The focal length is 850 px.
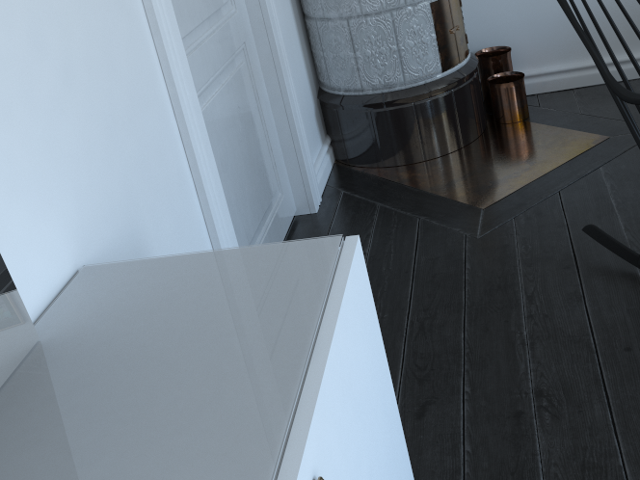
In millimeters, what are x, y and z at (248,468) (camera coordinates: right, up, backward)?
(-781, -2449, -9664)

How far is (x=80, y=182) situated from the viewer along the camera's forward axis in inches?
67.1

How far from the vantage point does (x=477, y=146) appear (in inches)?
145

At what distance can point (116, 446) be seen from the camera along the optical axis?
9.75m

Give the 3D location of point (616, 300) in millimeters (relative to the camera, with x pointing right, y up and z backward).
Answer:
(845, -167, -2478)

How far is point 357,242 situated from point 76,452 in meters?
8.89

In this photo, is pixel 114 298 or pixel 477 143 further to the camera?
pixel 114 298

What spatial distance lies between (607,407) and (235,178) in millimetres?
1314

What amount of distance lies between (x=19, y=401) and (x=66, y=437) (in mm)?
684

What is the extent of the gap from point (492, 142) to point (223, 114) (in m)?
1.45

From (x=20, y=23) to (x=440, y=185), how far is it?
2163mm

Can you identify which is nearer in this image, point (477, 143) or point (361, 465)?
point (361, 465)

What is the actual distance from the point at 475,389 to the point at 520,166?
55.0 inches

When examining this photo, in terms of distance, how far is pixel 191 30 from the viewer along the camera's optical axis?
8.27ft

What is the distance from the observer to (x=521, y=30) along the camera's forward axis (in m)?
4.02

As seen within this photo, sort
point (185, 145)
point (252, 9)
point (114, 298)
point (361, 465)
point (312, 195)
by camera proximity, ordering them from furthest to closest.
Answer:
1. point (114, 298)
2. point (312, 195)
3. point (252, 9)
4. point (185, 145)
5. point (361, 465)

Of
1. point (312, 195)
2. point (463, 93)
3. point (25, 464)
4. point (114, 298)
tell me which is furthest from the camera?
point (114, 298)

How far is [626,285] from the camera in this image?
99.6 inches

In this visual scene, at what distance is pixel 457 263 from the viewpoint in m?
2.85

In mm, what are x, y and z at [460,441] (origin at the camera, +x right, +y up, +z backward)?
(333, -473, -2113)

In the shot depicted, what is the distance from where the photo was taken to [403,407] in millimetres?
2269

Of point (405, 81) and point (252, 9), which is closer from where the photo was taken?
point (252, 9)

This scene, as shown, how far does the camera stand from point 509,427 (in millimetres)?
2119
